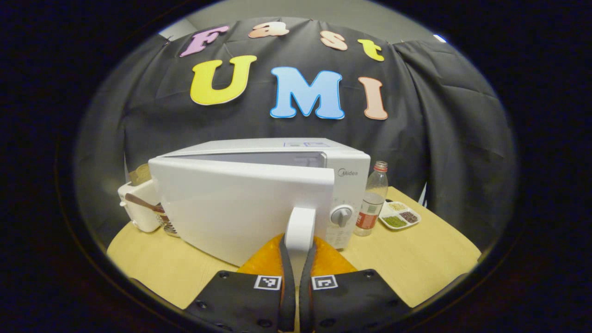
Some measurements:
(1) Work out which of the point at x=171, y=170 and the point at x=354, y=124 is closer to the camera.
Solution: The point at x=171, y=170
(2) Depth comparison between the point at x=370, y=233 and the point at x=184, y=90: which is farther?
Solution: The point at x=184, y=90
(3) Depth to the point at x=252, y=182, please.
Solution: Around 13.3 cm
(4) distance the point at x=194, y=260 and the point at x=171, y=170
Solution: Around 28.6 cm
(5) what is distance of the point at x=194, y=260 to the camera
Solution: Around 23.7 cm
(6) depth from camera for the point at x=370, y=264
Solution: Around 25.0 cm
(7) Work out how far the point at x=252, y=182 is from the point at x=354, y=124.
Solution: Around 70.1 cm
